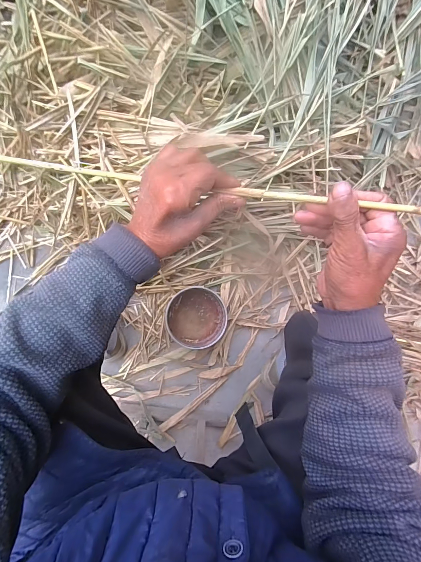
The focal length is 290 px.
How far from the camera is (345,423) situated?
29.2cm

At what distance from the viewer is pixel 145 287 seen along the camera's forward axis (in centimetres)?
78.9

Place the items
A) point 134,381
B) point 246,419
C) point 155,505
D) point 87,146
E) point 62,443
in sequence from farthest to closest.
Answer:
point 134,381 → point 87,146 → point 246,419 → point 62,443 → point 155,505

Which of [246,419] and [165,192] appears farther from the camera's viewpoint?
[246,419]

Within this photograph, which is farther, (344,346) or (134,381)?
(134,381)

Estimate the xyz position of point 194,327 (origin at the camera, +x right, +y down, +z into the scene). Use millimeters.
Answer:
(-44, 131, 813)

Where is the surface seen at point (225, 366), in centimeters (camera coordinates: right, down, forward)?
(4.1, 23.8, 80.9)

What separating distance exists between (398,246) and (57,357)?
33.6 cm

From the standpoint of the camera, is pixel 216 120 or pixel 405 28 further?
pixel 405 28

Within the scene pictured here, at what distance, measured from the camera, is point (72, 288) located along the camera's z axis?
278mm

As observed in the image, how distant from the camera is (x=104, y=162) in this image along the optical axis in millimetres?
595

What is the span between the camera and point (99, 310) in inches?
11.30

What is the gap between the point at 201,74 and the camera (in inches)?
25.14

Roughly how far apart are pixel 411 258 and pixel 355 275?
0.729m

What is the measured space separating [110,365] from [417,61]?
1.126m

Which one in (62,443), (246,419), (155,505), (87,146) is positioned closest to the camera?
(155,505)

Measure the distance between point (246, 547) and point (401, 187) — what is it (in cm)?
92.5

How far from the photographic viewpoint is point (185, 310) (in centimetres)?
81.0

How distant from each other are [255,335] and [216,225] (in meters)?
0.336

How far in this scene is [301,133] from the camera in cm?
62.2

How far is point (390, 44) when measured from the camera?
679 mm

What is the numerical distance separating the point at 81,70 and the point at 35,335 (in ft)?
2.202

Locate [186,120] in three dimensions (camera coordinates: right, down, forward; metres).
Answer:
(-0.052, -0.350, 0.630)
